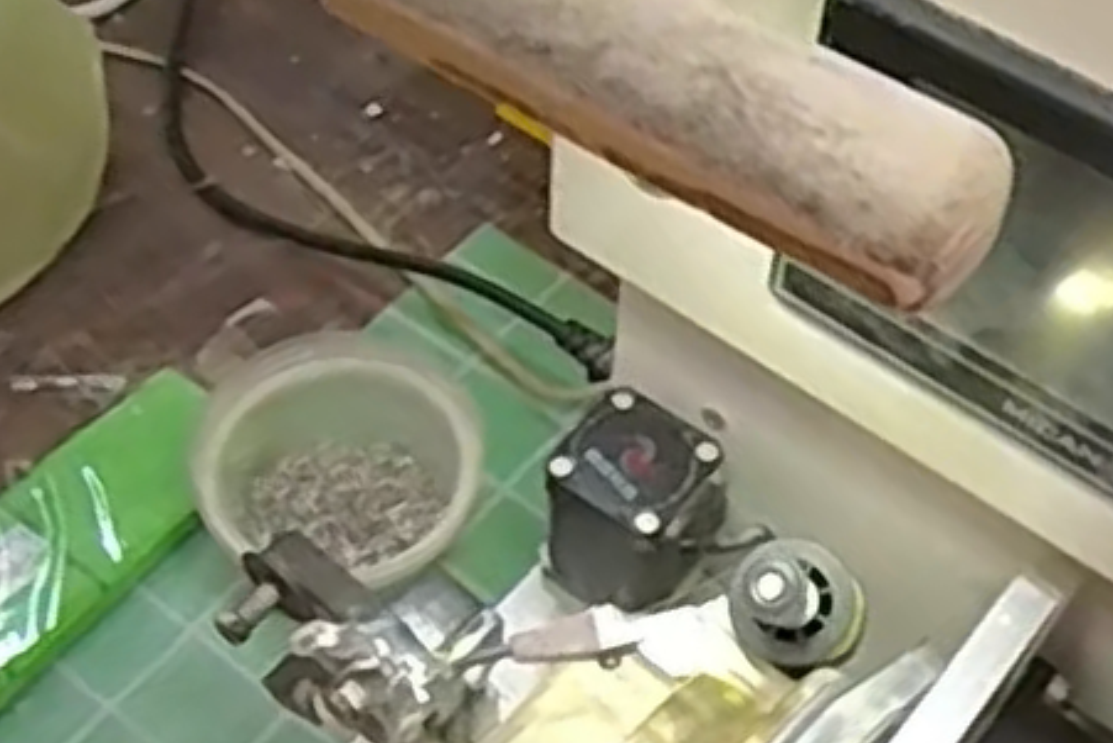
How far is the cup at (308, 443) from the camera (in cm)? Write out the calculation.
Edge pixels: (189, 454), (485, 454)
Actual span ~ 10.5 cm
Span in the image = 485 - 189 = 296 px
Focal length ~ 1540 px
Depth = focal length * actual span / span in the image = 1540 * 10.5 / 296 = 54.6 cm
